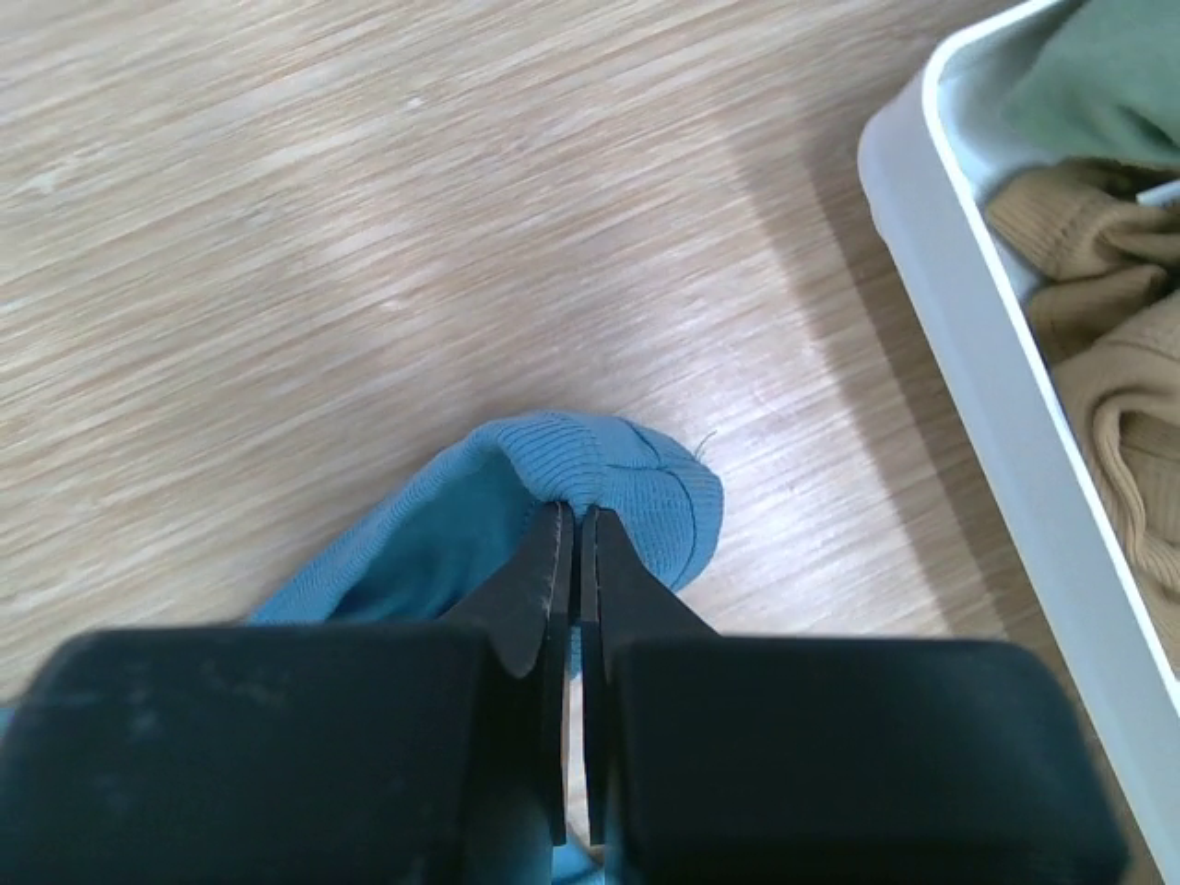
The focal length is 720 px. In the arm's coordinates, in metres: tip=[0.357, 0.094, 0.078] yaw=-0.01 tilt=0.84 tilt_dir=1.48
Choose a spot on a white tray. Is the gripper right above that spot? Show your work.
White tray: at (935, 148)
Where the gripper would land: (564, 492)
Offset right in the image ≈ 0.076 m
Offset up in the image ≈ 0.081 m
Image right, in the arm's axes = (cos(yaw), sin(yaw)) = (cos(-0.01), sin(-0.01)) = (1.000, -0.010)
Image up, in the arm's axes = (-sin(yaw), cos(yaw)) = (0.010, 1.000)
Move = offset right × image right + offset up × image up = 0.076 × (1.000, -0.010) + 0.081 × (0.010, 1.000) = (0.077, 0.080) m
Target = tip + move = (0.357, 0.094) + (0.077, 0.080) = (0.434, 0.174) m
Distance to move = √(0.077² + 0.080²) = 0.111 m
Lined up (within 0.02 m)? 0.111 ≥ 0.02, so no
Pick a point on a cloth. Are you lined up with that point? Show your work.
Cloth: at (1096, 96)
Where the gripper would land: (564, 492)
Offset right in the image ≈ 0.112 m
Offset up in the image ≈ 0.093 m
Image right, in the arm's axes = (cos(yaw), sin(yaw)) = (cos(-0.01), sin(-0.01)) = (1.000, -0.010)
Image up, in the arm's axes = (-sin(yaw), cos(yaw)) = (0.010, 1.000)
Move = offset right × image right + offset up × image up = 0.112 × (1.000, -0.010) + 0.093 × (0.010, 1.000) = (0.113, 0.092) m
Target = tip + move = (0.357, 0.094) + (0.113, 0.092) = (0.470, 0.186) m
Distance to move = √(0.113² + 0.092²) = 0.146 m
Lined up (within 0.02 m)? 0.146 ≥ 0.02, so no
